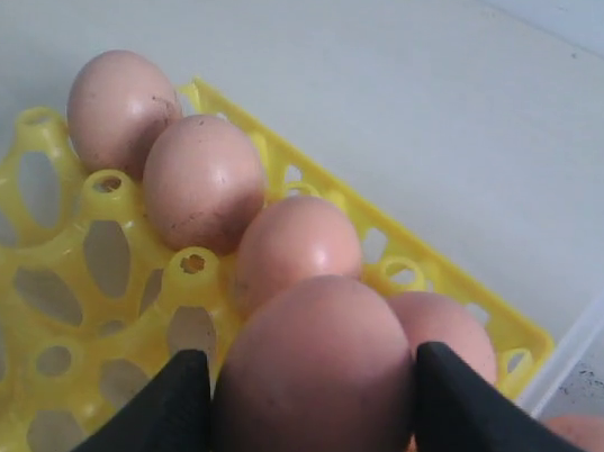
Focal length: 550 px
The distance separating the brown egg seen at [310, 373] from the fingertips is 2 cm.
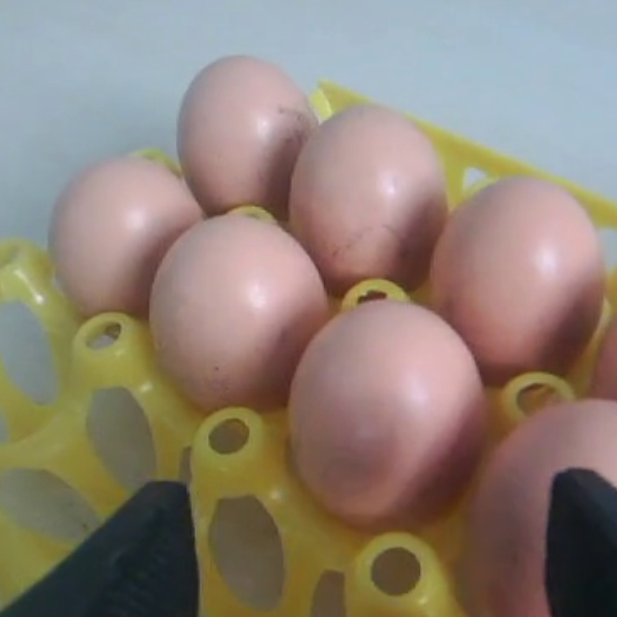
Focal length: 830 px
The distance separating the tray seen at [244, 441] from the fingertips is 7 cm.
